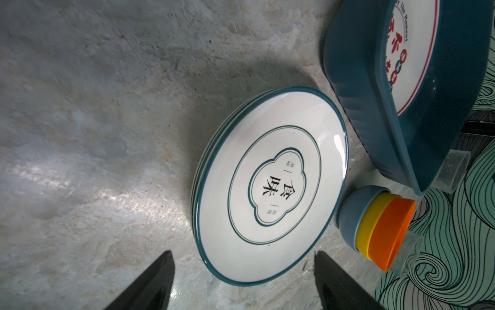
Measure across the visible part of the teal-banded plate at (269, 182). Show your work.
True size: about 18.4 cm
Opposite edges: (220, 279), (314, 90)
Size in the image = sqrt((314 - 220)^2 + (279 - 90)^2) = 211 px
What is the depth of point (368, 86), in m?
0.165
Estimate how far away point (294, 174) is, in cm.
20.9
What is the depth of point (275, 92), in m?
0.138
